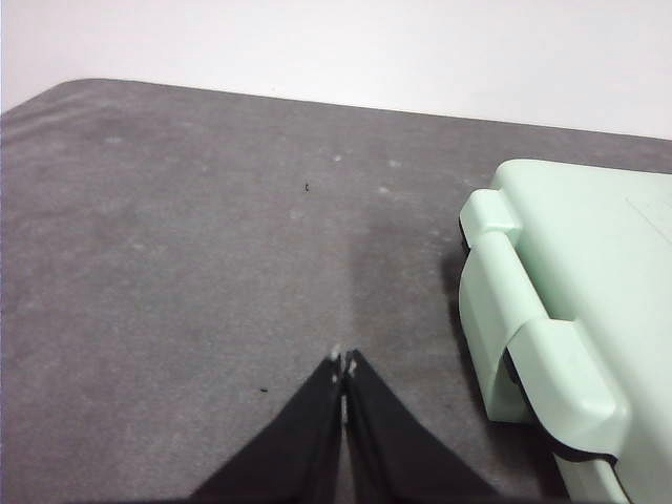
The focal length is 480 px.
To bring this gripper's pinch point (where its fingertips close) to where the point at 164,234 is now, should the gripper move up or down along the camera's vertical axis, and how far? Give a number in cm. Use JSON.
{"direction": "up", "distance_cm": 4.3}

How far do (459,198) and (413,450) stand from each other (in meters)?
0.418

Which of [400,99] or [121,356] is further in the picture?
[400,99]

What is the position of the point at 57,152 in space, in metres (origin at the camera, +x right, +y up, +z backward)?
(-0.280, 0.098, -0.469)

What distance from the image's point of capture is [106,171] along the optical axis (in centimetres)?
44.4

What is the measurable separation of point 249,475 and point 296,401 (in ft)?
0.074

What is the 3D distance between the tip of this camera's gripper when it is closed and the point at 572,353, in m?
0.111

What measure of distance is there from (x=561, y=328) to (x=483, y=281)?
58 mm

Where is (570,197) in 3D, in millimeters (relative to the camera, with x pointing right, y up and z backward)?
(136, 33, -288)

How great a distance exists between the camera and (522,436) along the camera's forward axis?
0.249 m

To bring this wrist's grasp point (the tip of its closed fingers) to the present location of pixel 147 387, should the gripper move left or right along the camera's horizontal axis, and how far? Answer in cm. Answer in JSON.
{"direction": "left", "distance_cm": 10.4}

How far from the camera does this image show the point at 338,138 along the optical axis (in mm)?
576

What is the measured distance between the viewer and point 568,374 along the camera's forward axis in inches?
7.10

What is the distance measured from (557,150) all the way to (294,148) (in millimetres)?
338

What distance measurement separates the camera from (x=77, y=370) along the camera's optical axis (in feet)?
0.842

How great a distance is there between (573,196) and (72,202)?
1.240ft

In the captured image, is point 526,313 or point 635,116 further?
point 635,116

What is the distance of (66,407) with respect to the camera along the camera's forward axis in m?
0.237

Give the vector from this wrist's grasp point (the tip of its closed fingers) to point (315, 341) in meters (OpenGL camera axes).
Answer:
(-0.018, -0.025, -0.167)

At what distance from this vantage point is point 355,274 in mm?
350

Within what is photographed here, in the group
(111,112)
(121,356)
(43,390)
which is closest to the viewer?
(43,390)

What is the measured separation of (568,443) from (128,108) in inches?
23.43

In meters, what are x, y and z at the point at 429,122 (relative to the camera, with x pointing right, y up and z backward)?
(0.119, 0.181, -0.663)

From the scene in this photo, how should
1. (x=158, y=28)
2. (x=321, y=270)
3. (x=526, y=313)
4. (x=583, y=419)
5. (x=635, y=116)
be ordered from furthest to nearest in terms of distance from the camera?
(x=635, y=116), (x=158, y=28), (x=321, y=270), (x=526, y=313), (x=583, y=419)

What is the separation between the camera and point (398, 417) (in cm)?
8.6

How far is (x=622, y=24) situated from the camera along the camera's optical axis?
24.83 inches

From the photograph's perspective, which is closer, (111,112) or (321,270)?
(321,270)
